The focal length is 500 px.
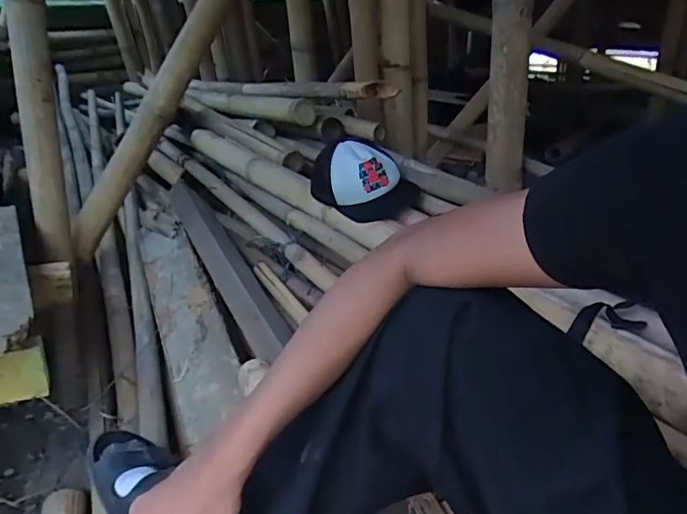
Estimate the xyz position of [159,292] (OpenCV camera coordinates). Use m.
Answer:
(-0.367, 0.071, 1.023)

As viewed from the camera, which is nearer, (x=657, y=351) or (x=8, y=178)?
(x=657, y=351)

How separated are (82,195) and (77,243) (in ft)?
1.811

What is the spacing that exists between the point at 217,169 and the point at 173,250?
1.471ft

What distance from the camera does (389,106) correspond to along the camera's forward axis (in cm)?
128.3

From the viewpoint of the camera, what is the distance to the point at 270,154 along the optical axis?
4.451 feet

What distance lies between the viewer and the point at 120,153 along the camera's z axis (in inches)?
41.96

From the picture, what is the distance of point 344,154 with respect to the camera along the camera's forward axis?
1016 millimetres

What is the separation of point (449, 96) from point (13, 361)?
182.4 centimetres

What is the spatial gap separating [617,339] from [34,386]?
0.762 m

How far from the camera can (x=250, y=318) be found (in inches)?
34.32

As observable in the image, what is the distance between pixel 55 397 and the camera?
44.27 inches

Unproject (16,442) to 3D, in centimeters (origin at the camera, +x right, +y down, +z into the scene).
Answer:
(-65.4, 37.2, 103.6)

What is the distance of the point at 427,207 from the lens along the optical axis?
1.008 m

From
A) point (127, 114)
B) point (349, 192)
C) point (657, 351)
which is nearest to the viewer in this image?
point (657, 351)

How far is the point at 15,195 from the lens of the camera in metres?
1.242

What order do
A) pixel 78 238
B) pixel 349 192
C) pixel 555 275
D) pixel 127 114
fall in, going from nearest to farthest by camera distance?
pixel 555 275
pixel 349 192
pixel 78 238
pixel 127 114

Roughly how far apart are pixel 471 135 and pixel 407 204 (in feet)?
2.676

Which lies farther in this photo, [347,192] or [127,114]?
[127,114]

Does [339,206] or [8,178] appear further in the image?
[8,178]

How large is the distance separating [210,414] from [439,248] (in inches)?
20.52

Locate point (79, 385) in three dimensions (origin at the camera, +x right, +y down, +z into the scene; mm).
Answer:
(-585, 285, 1143)

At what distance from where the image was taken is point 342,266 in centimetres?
114.9
